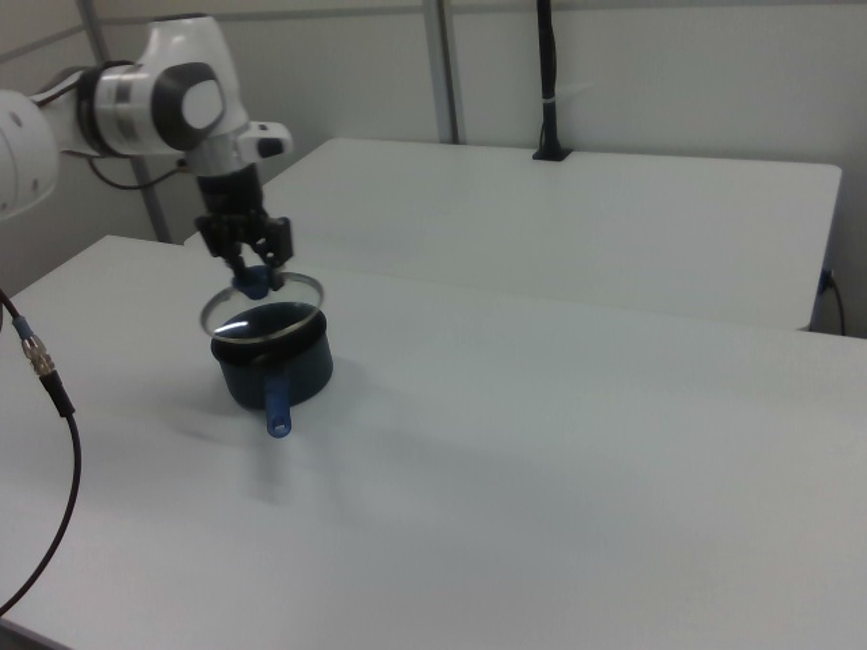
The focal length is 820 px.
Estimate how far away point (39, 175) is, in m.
0.69
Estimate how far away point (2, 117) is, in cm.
66.2
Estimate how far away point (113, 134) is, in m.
0.89
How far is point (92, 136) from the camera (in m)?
0.89
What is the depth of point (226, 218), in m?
1.07
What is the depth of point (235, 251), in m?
1.12
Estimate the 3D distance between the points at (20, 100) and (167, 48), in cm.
23.6
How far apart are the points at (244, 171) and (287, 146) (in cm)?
6.4
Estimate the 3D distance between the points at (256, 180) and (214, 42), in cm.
17.4
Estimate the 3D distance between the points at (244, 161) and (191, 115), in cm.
12.4
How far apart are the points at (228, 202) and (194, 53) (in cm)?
18.4
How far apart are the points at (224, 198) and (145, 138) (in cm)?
15.2
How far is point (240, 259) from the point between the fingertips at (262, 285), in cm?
4.6
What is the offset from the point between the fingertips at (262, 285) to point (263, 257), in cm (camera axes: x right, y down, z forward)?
1.2, -3.3, -5.0
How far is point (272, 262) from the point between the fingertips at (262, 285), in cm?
6.2
